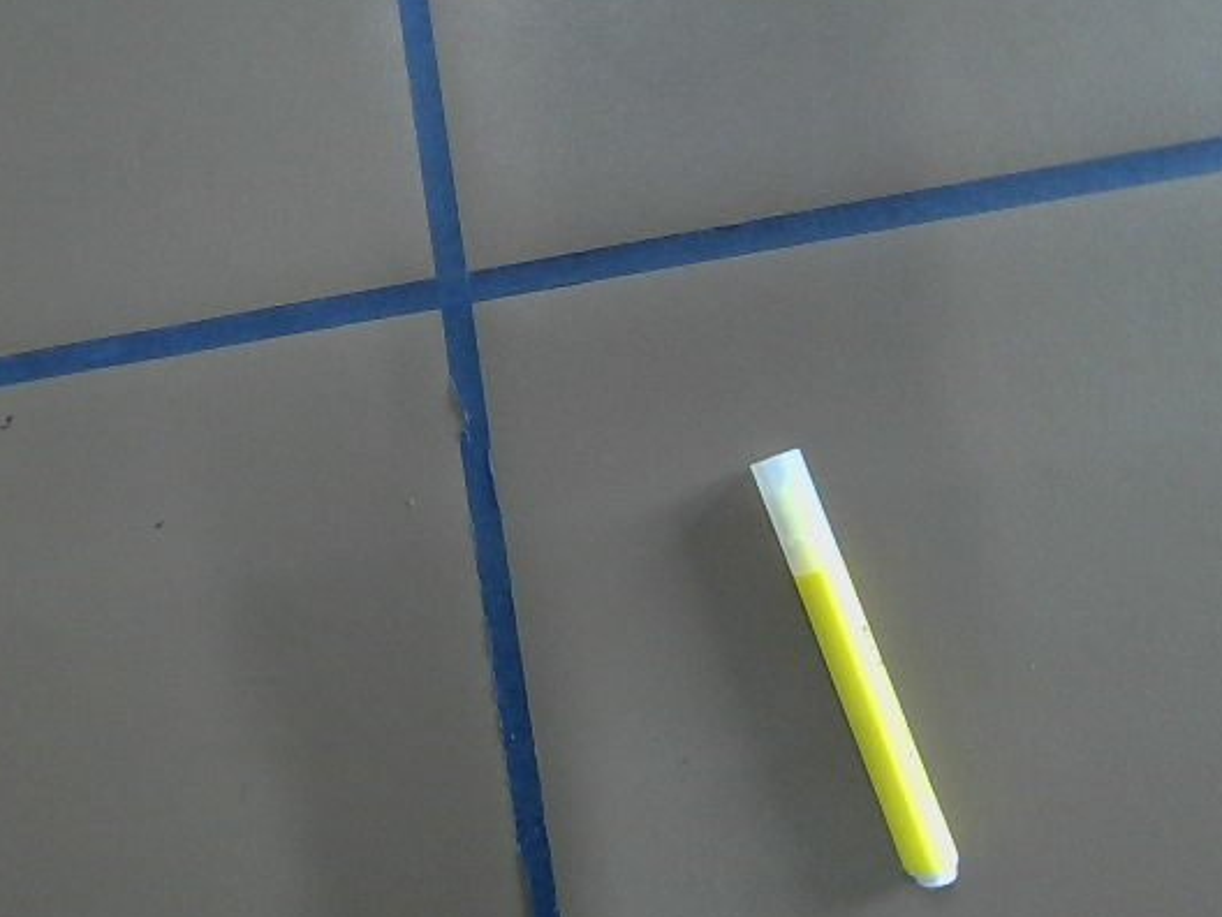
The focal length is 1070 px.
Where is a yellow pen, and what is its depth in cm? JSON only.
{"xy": [866, 693], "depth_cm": 31.5}
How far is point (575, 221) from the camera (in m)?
0.341
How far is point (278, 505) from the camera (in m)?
0.352
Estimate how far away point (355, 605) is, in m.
0.347
